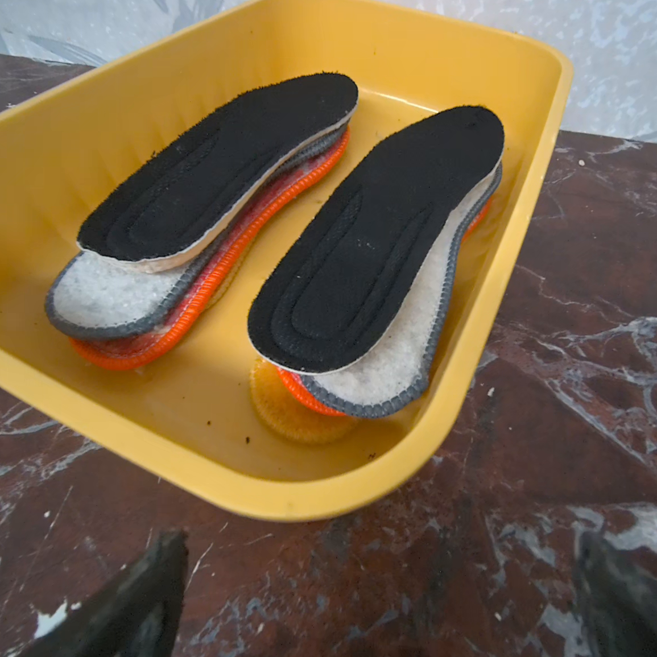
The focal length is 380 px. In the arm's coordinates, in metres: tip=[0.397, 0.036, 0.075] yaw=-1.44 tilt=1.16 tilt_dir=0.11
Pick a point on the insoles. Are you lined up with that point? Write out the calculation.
Insoles: pixel (375, 239)
Going straight down, the gripper lands at: (369, 590)
Error right in the picture ≈ -0.002 m
Error up in the picture ≈ 0.139 m
Picture right, in the arm's axes = (cos(yaw), sin(yaw)) = (cos(-1.44), sin(-1.44)) = (0.130, -0.991)
Picture up, in the arm's axes = (-sin(yaw), cos(yaw)) = (0.991, 0.130)
Move = error right · picture right + error up · picture up = -0.002 · (0.130, -0.991) + 0.139 · (0.991, 0.130) = (0.137, 0.020) m
New position = tip + move = (0.397, 0.036) + (0.137, 0.020) = (0.534, 0.056) m
Length of the move = √(0.137² + 0.020²) = 0.138 m
Lined up (within 0.02 m)? 0.138 ≥ 0.02, so no
